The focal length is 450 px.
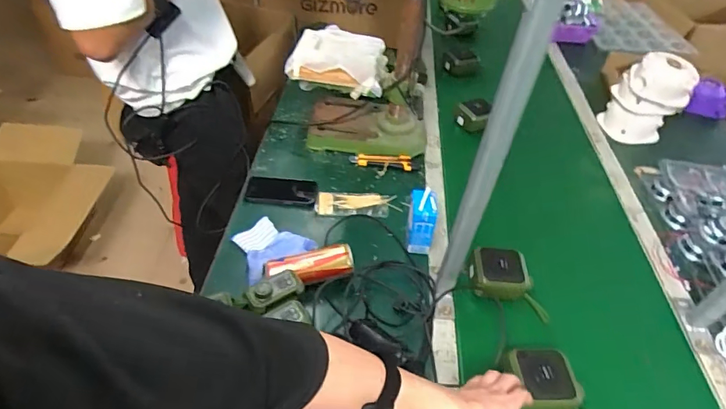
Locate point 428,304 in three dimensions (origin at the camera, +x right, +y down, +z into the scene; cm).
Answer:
(11.3, 17.3, 77.2)

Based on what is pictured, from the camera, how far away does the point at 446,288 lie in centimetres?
76.5

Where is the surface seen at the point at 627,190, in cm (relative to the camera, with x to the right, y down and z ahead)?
(61.7, -3.2, 103.9)

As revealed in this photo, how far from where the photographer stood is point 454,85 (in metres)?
1.58

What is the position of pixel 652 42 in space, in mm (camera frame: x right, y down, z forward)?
(1038, -581, 1600)

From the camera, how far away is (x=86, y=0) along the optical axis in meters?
0.68

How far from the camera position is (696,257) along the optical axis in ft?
2.91

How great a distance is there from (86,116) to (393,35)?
1.43 m

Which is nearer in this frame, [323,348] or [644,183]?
[323,348]

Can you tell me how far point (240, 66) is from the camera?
1.16 metres

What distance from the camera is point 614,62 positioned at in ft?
4.50

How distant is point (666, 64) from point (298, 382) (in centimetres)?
111.3

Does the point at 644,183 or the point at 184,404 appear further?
the point at 644,183

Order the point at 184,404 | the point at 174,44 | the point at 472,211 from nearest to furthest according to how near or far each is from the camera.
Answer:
the point at 184,404 < the point at 472,211 < the point at 174,44

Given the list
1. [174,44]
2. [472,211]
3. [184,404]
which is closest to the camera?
[184,404]

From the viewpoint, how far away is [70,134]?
1811 millimetres

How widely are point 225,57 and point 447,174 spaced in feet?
2.10

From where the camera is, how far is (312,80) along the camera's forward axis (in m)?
0.98

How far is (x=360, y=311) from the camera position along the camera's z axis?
749mm

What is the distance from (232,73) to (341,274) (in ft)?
2.39

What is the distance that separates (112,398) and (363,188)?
0.77 m

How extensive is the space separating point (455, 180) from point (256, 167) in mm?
537

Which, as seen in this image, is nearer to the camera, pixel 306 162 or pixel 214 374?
pixel 214 374
